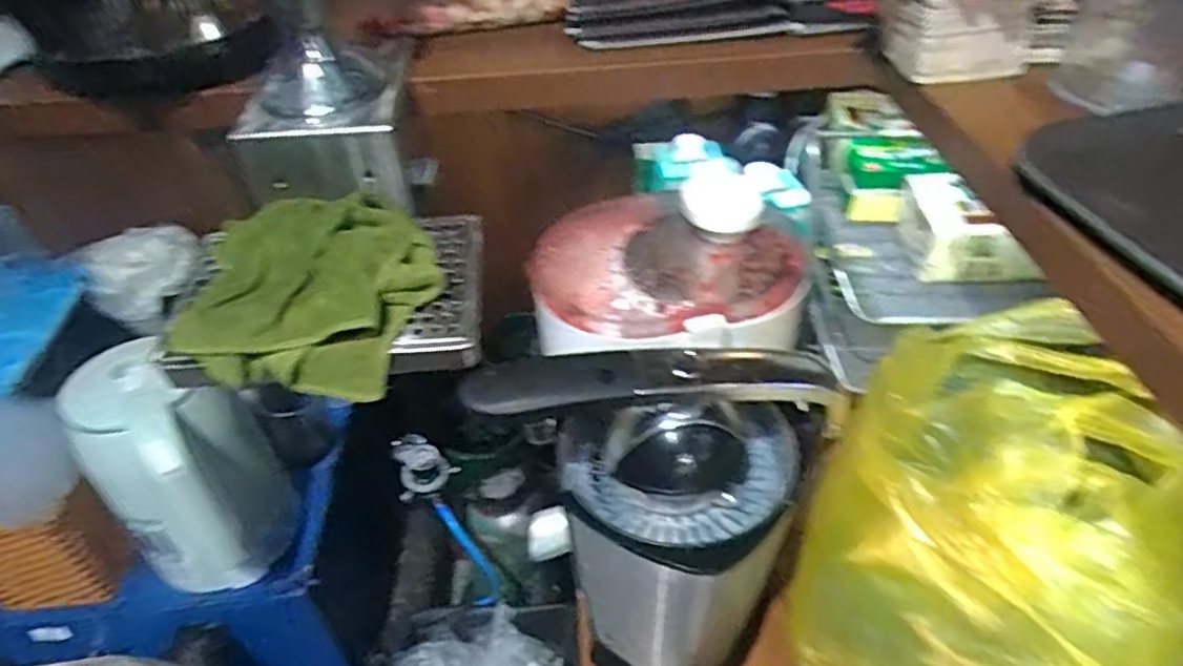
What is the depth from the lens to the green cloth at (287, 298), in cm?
55.4
